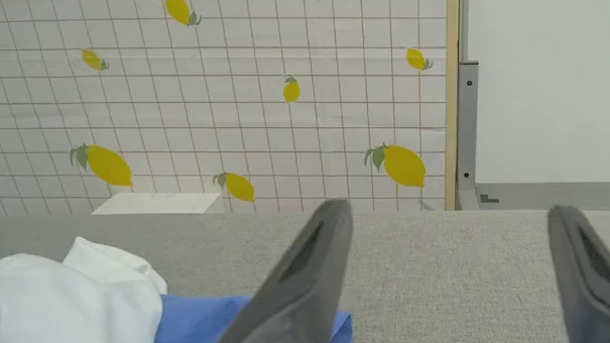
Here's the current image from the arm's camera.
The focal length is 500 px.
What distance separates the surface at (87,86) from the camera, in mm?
Approximately 1054 mm

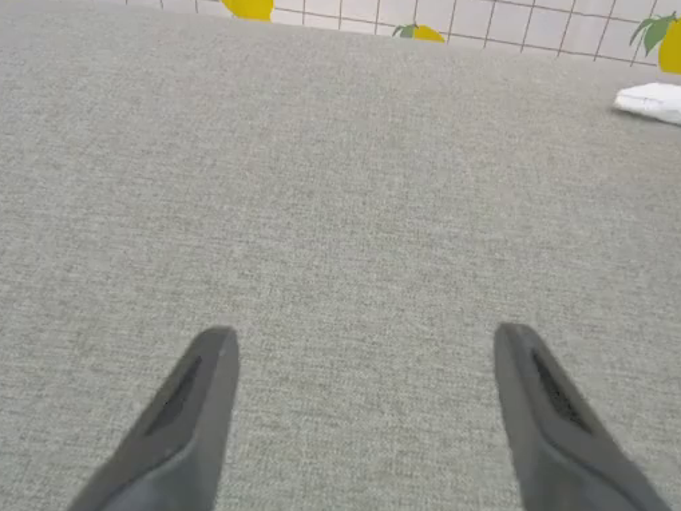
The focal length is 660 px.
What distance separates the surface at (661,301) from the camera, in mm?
Approximately 215 mm

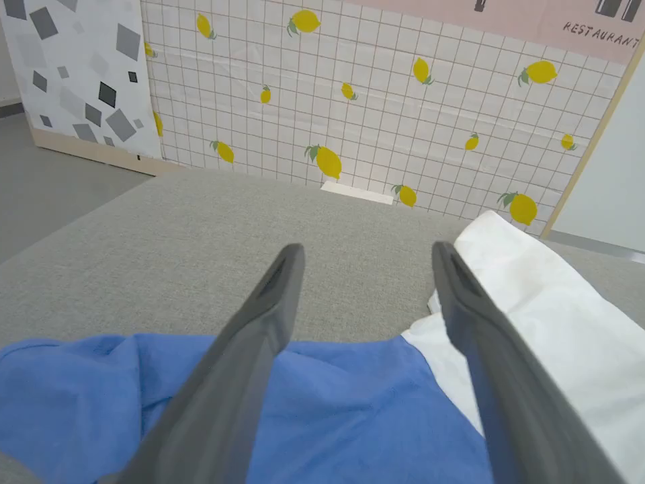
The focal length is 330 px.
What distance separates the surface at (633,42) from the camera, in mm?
Approximately 633 mm

